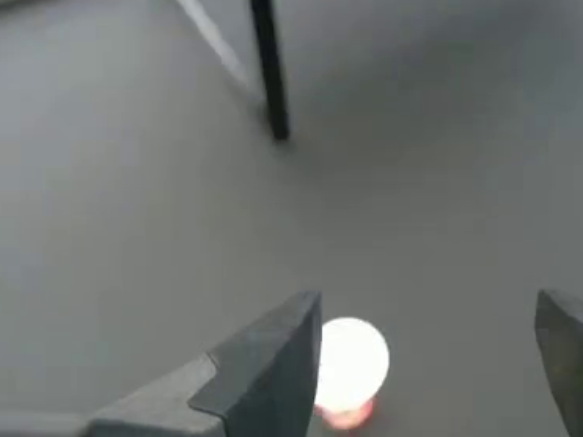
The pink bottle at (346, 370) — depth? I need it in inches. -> 6.3in
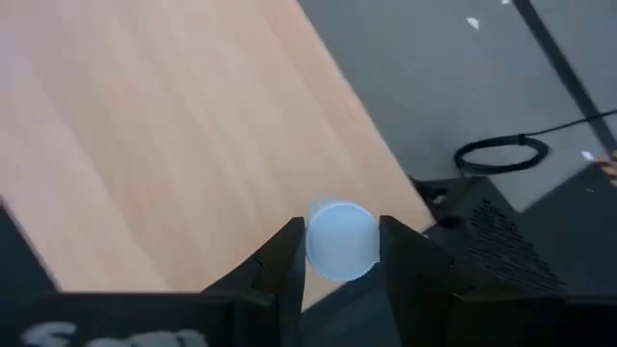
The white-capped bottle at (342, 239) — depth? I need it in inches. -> 4.0in
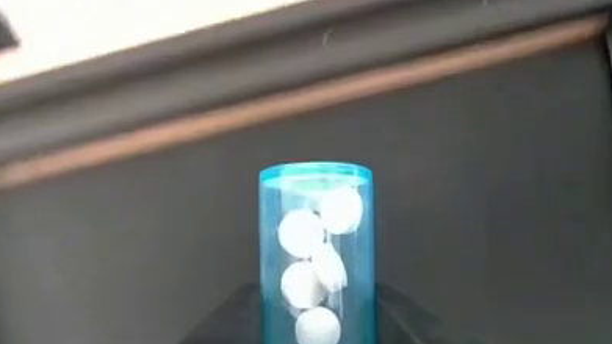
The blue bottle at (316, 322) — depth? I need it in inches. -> 3.5in
